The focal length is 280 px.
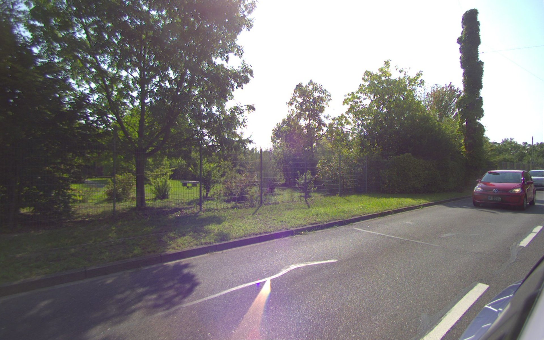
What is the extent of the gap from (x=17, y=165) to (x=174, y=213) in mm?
3907

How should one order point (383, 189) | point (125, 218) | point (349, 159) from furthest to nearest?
point (349, 159) → point (383, 189) → point (125, 218)

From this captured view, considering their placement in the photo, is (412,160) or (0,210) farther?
(412,160)

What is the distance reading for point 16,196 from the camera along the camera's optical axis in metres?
6.95

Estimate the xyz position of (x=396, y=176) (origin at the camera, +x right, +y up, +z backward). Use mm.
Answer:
(7162, -550, -15676)

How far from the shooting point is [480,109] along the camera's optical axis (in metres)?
17.9

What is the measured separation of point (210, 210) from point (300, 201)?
391 centimetres

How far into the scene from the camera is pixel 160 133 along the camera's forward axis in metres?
10.6

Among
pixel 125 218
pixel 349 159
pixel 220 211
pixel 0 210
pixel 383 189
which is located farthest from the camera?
pixel 349 159

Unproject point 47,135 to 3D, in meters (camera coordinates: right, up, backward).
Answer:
(-5.44, 0.75, -6.93)

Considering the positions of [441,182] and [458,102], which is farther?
[458,102]

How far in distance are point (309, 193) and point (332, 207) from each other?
609cm

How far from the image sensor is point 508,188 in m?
10.6

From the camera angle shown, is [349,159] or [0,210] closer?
[0,210]

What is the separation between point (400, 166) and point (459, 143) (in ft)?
19.3

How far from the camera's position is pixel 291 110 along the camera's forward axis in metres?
29.2

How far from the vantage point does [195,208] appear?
9.70m

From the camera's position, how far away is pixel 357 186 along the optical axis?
17.3m

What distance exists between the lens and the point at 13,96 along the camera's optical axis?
19.1ft

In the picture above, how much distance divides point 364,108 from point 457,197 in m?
8.54

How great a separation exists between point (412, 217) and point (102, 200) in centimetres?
1197

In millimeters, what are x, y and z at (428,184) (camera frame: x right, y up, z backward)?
(9294, -997, -16316)

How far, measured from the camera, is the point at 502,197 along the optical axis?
1067cm
